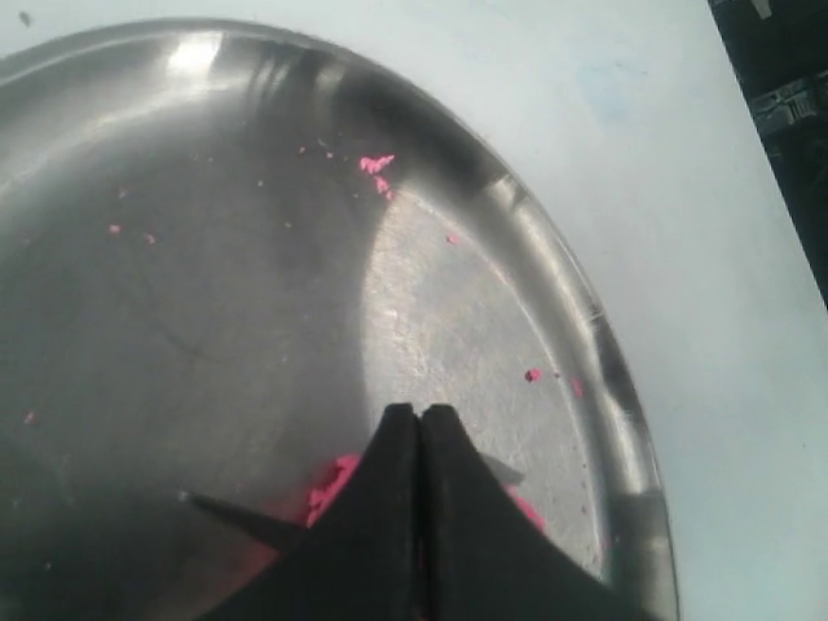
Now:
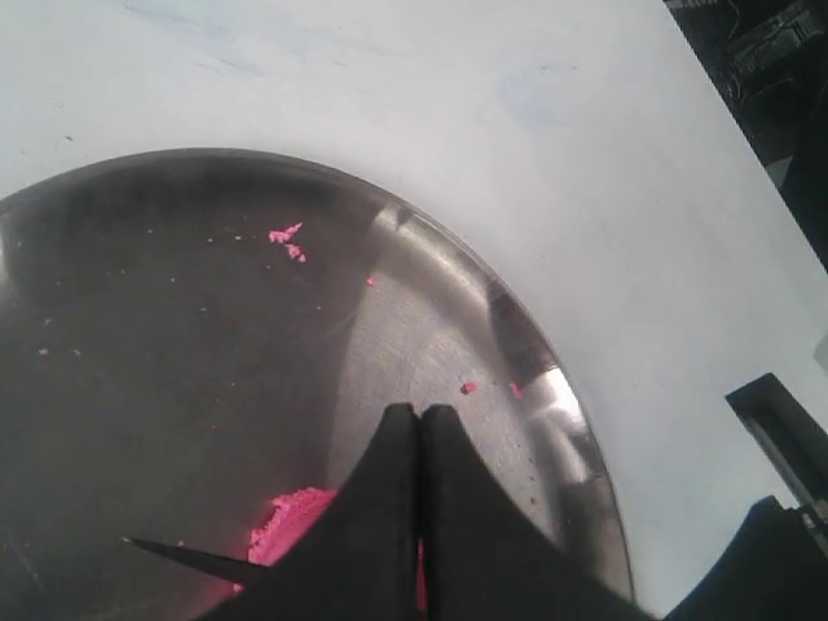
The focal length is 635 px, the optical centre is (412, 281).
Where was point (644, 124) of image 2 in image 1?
[697, 148]
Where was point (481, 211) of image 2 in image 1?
[556, 193]
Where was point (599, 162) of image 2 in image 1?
[658, 174]
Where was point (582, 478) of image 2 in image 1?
[636, 491]
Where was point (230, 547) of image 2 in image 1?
[287, 505]
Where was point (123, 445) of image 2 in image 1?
[187, 360]
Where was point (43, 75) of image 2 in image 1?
out of view
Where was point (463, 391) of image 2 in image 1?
[528, 377]
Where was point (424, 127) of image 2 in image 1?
[512, 92]
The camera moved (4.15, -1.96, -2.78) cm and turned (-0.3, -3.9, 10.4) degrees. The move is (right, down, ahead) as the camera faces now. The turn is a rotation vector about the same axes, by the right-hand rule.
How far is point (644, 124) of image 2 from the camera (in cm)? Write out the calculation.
Match in image 1: (697, 148)
Lens distortion: small
Corrected for the turn = (697, 148) rotated by (0.3, 3.9, -10.4) degrees = (720, 85)
Parallax in x = 720 - 644 = 76 px
Pixels from centre = 720 - 412 = 308 px
Depth = (focal length * move right - pixels from centre * move ahead) / parallax = (635 * 4.15 - 308 * (-2.78)) / 76 = (2635.25 - (-856.24)) / 76 = 3491.49 / 76 = 45.9 cm
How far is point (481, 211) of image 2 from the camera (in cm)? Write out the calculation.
Match in image 1: (556, 193)
Lens distortion: small
Corrected for the turn = (556, 193) rotated by (0.3, 3.9, -10.4) degrees = (583, 159)
Parallax in x = 583 - 481 = 102 px
Pixels from centre = 583 - 412 = 171 px
Depth = (focal length * move right - pixels from centre * move ahead) / parallax = (635 * 4.15 - 171 * (-2.78)) / 102 = (2635.25 - (-475.38)) / 102 = 3110.63 / 102 = 30.5 cm
